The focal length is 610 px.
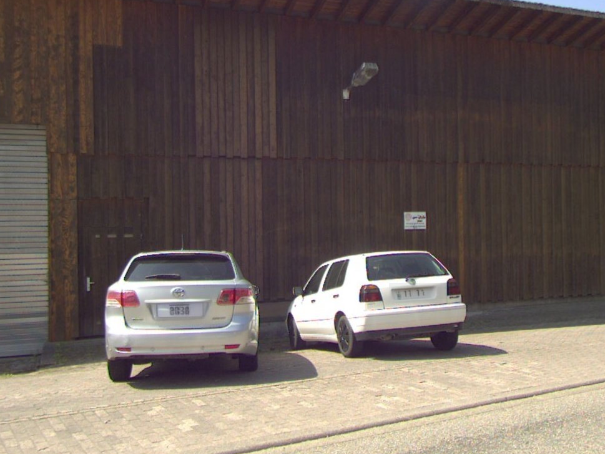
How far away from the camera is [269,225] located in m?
13.2

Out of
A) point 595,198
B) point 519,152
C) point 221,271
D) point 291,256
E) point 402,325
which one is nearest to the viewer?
point 221,271

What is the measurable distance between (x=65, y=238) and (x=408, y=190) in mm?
7640

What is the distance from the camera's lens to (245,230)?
42.5 ft

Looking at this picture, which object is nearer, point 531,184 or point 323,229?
point 323,229

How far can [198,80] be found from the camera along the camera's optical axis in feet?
41.1

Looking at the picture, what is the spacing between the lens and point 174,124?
12342 millimetres

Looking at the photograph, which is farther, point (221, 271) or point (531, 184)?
point (531, 184)

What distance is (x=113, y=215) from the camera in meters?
12.0

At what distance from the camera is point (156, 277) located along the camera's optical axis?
6.52 meters

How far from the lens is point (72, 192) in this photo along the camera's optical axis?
11.7 metres

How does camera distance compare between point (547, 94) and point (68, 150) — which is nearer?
point (68, 150)

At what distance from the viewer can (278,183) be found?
13.3 m

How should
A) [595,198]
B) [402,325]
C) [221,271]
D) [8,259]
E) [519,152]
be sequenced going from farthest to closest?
[595,198] > [519,152] > [8,259] > [402,325] > [221,271]

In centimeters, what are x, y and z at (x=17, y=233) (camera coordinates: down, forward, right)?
(12, 1156, -545)

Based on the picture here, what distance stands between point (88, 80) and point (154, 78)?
1281 mm

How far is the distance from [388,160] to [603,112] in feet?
22.0

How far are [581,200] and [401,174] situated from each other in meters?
5.53

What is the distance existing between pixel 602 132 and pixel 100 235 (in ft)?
43.2

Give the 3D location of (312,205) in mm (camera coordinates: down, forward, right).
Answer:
(-459, 13553, 206)

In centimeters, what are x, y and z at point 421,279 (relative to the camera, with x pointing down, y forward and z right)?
(67, 821, 156)

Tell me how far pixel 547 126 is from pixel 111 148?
10.9 m

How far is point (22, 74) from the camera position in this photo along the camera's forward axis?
37.0 ft
